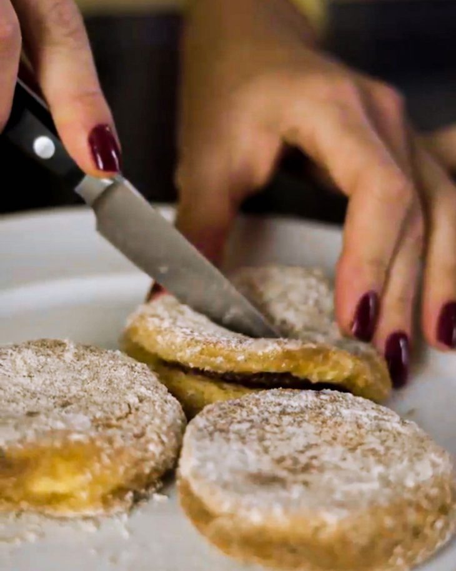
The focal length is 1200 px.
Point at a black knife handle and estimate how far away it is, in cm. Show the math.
Pixel: (39, 136)
Edge pixels: (15, 89), (74, 187)
Span in pixels = √((74 - 15)² + (187 - 89)²) = 114 px
Actual span ≈ 2.9 cm
Depth = focal length × actual span / span in pixels = 1200 × 2.9 / 114 = 30.5 cm
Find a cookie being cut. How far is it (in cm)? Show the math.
Pixel: (252, 359)
Edge pixels: (123, 343), (383, 359)
Span in pixels = √((383 - 123)² + (359 - 343)²) = 260 px
Actual span ≈ 6.4 cm
Depth = focal length × actual span / span in pixels = 1200 × 6.4 / 260 = 29.5 cm
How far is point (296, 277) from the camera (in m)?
0.34
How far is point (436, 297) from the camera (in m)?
0.33
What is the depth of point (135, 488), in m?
0.26
